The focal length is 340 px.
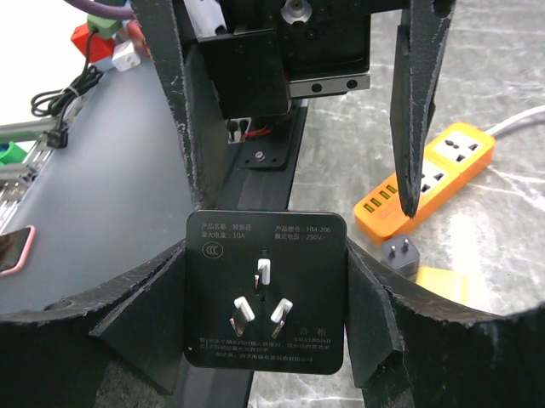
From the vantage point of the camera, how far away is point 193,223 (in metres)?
0.125

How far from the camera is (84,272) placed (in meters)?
0.456

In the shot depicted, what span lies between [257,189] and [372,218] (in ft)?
0.528

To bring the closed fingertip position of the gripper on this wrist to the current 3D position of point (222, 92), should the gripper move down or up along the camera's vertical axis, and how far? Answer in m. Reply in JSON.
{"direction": "up", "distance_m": 0.080}

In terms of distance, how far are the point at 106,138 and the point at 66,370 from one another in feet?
2.127

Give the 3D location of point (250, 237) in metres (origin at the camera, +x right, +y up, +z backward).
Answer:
(-0.010, -0.013, -0.122)

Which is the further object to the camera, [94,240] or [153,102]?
[153,102]

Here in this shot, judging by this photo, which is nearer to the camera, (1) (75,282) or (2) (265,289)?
(2) (265,289)

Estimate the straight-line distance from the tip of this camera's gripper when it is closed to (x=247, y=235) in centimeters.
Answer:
2.8

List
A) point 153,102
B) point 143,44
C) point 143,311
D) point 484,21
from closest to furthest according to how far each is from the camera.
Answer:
1. point 143,311
2. point 484,21
3. point 153,102
4. point 143,44

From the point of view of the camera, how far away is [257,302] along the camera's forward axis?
12.0cm

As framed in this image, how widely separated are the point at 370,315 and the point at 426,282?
8.86 inches

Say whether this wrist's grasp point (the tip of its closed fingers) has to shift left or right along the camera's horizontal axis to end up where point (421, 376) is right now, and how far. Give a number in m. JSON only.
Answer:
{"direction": "right", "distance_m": 0.032}

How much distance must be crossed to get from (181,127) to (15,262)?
52.0 cm

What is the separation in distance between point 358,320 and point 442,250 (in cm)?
25.6

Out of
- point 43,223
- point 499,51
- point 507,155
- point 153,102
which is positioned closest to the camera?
point 507,155

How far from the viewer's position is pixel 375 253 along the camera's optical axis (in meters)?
0.344

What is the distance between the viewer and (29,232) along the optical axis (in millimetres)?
535

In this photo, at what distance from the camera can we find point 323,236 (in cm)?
12.1

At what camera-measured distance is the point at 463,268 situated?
31.0 cm

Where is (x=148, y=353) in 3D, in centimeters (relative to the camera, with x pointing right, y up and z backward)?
(-3.6, -4.2, -9.2)

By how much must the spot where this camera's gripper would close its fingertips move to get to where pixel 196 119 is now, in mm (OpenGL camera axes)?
(-32, 56, -3)

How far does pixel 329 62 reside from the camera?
19.1cm

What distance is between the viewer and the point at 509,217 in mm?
322

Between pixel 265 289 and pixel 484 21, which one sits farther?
pixel 484 21

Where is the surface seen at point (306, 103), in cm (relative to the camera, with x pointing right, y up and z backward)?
(4.0, 14.7, -49.7)

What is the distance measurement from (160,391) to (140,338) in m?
0.026
